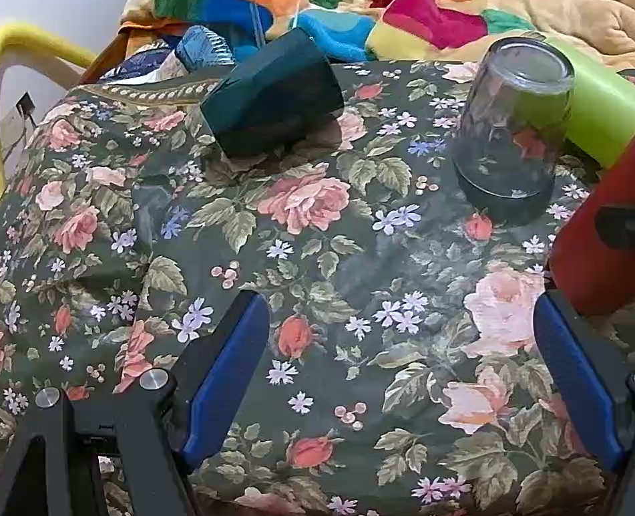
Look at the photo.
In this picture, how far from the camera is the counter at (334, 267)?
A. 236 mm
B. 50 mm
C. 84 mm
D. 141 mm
A
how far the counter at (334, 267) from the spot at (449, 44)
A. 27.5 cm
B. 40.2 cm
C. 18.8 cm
B
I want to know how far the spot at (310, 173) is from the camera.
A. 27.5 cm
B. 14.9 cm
A
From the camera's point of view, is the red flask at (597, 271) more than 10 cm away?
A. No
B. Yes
B
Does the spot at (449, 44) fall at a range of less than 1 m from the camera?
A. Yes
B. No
A
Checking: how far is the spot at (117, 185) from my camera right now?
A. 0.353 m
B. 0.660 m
A
